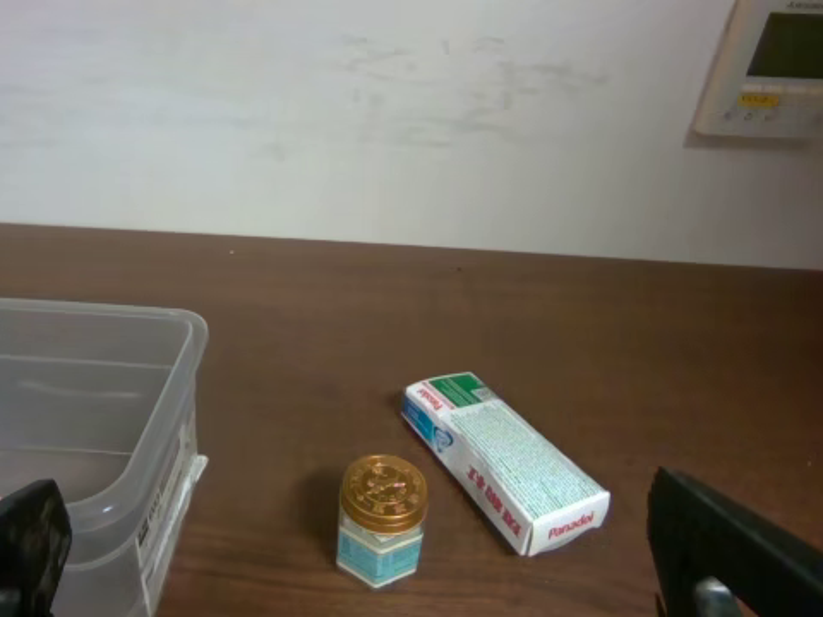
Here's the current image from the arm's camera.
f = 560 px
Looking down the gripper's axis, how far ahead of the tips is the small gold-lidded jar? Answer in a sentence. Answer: The forward offset of the small gold-lidded jar from the gripper's fingertips along the approach axis is 12.2 cm.
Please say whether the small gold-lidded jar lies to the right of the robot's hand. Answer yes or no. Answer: yes
